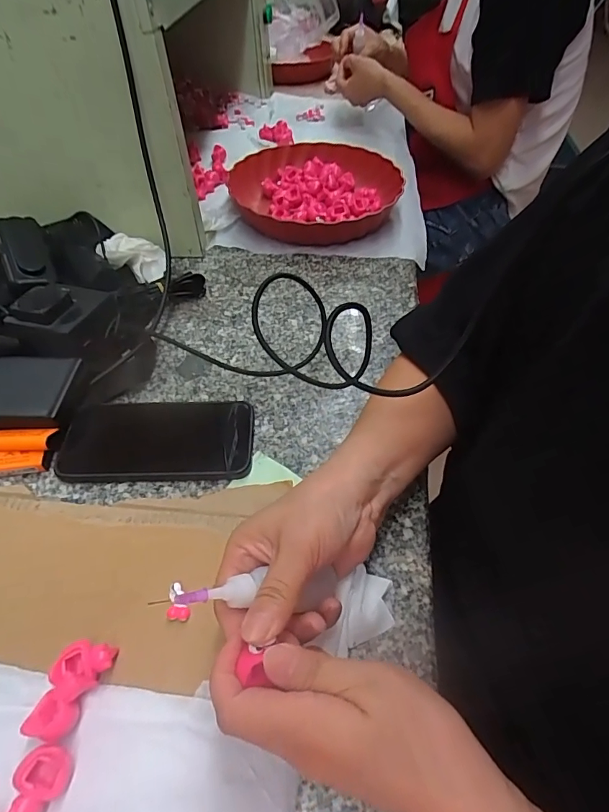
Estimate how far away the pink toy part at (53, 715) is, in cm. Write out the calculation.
Endpoints: (55, 689), (22, 734)
True size ~ 3.1 cm
Apparent size = sqrt((55 - 22)**2 + (734 - 689)**2) = 56 px
Focal length ~ 440 px
Depth = focal length * true size / apparent size = 440 * 3.1 / 56 = 24.4 cm
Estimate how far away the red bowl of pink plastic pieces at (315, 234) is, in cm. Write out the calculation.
Endpoints: (227, 187), (404, 187)
True size ~ 25.6 cm
Apparent size = 404 - 227 = 177 px
Depth = focal length * true size / apparent size = 440 * 25.6 / 177 = 63.6 cm
